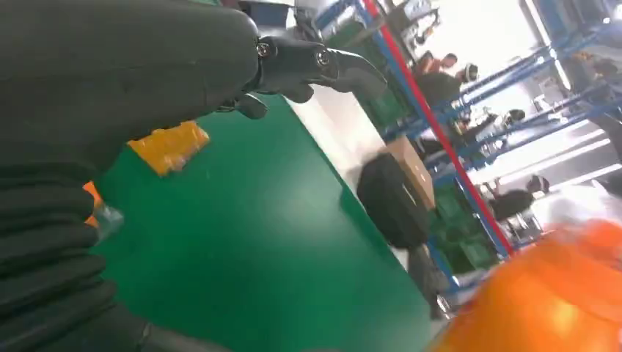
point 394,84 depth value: 2.3 m
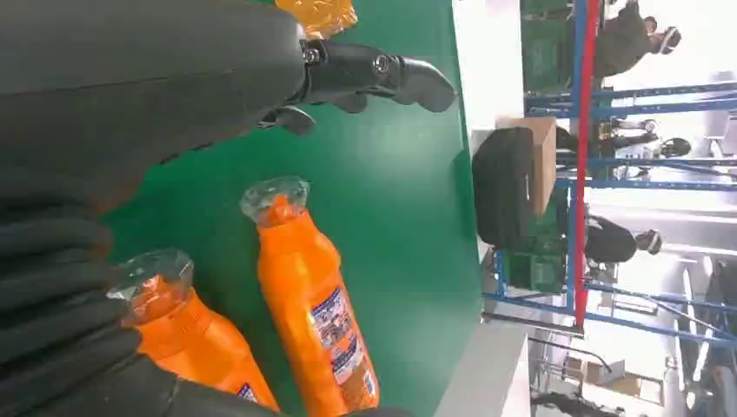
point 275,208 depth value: 0.3 m
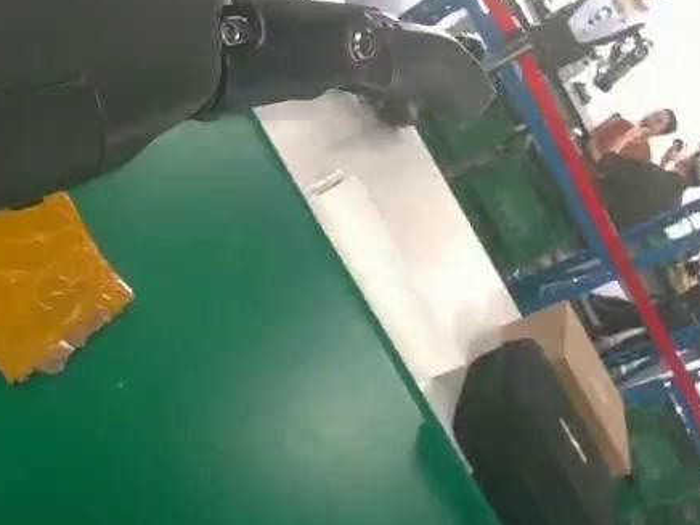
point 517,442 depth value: 0.8 m
